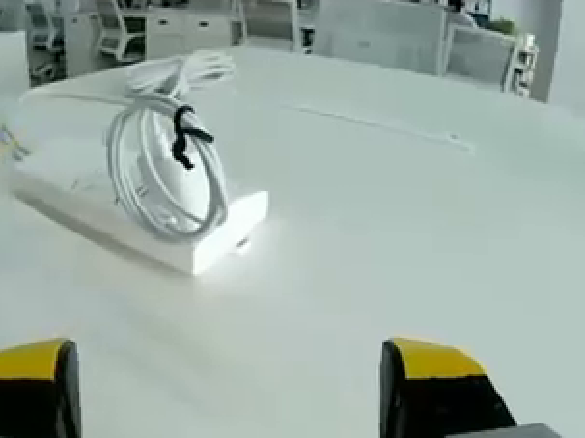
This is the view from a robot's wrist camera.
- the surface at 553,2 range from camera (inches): 82.7
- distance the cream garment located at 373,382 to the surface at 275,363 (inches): cream garment not visible
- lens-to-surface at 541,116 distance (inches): 30.4
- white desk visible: yes
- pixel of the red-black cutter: not in view
